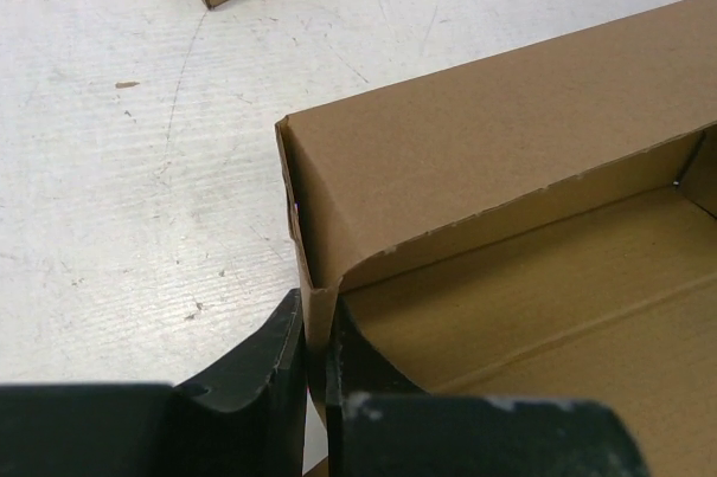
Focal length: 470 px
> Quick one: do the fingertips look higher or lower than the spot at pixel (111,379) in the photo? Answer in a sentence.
In the photo, the fingertips appear higher than the spot at pixel (111,379).
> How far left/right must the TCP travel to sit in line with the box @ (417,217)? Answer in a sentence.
The lateral move that lines the hand up with the box @ (417,217) is 2.3 cm to the right.
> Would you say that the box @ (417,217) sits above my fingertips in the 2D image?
Yes.
